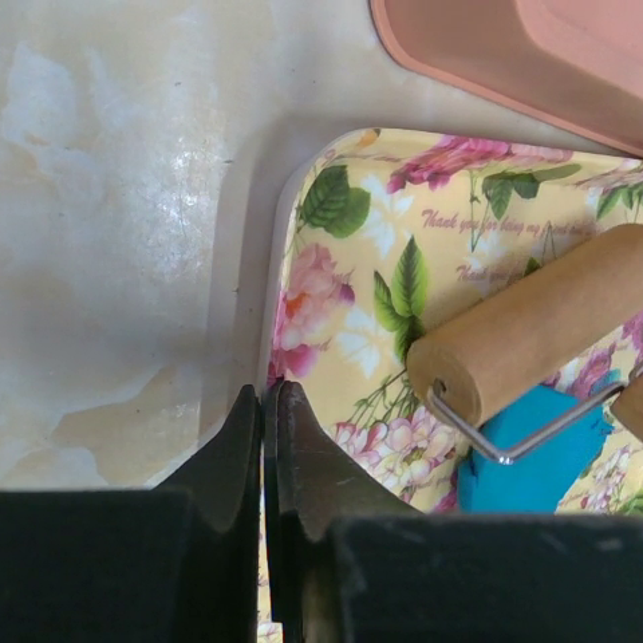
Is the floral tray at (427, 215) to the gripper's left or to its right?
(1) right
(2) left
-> (1)
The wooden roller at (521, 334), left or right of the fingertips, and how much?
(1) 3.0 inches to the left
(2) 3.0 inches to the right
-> (2)
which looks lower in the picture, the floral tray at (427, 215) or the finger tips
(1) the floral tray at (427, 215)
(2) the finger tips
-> (2)
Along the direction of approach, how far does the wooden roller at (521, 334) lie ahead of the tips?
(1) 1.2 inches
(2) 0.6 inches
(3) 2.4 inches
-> (1)
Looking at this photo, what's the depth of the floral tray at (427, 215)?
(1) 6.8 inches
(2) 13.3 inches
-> (1)
